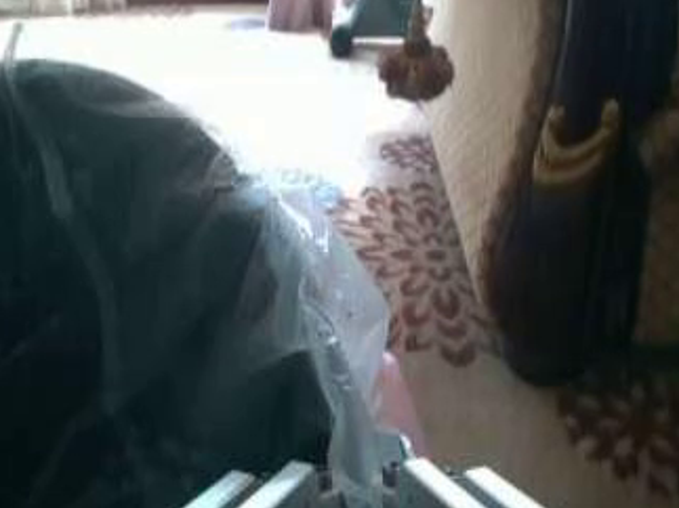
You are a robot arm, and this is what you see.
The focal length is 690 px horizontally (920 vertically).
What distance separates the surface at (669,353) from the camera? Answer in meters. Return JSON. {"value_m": 1.032}
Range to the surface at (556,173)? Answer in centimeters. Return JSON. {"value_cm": 88.7}
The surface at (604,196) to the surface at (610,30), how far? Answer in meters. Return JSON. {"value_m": 0.159}
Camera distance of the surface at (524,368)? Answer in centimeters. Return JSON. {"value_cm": 99.2}
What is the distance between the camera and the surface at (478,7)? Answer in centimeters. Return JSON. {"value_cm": 114.1}
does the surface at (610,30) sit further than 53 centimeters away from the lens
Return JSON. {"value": true}
